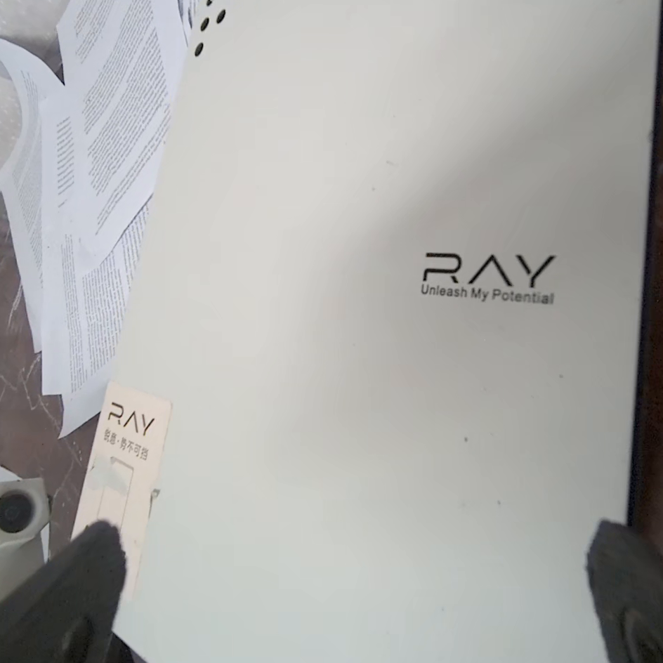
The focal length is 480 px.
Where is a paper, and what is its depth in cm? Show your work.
Pixel: (33, 80)
Endpoints: (24, 50), (40, 349)
Apparent span = sqrt((40 - 24)^2 + (349 - 50)^2) = 299 px
Real span: about 31.5 cm
Distance from the camera = focal length * real span / apparent span = 480 * 31.5 / 299 = 50.6 cm
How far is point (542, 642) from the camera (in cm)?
13.8
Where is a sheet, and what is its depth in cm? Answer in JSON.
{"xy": [122, 38], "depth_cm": 40.8}
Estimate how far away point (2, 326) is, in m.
0.631
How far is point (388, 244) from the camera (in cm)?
18.6
